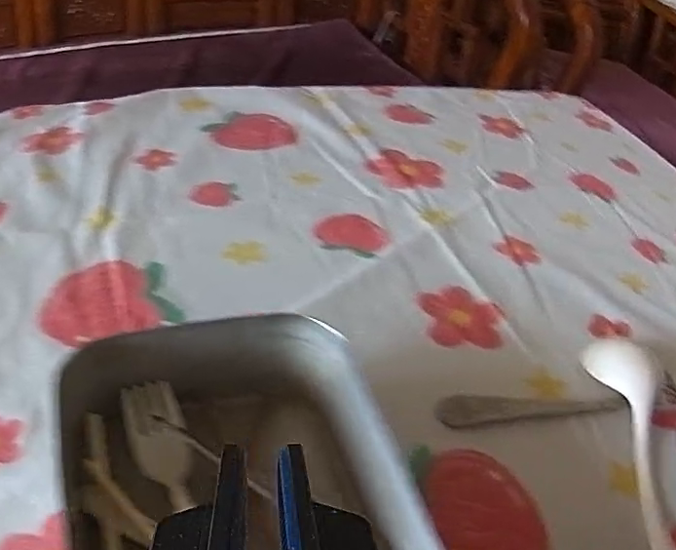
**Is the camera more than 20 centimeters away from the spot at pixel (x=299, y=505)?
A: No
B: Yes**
A: No

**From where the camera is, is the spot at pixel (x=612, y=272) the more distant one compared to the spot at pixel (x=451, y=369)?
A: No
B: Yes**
B: Yes

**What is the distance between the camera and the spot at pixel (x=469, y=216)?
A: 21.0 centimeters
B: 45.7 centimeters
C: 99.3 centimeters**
B: 45.7 centimeters

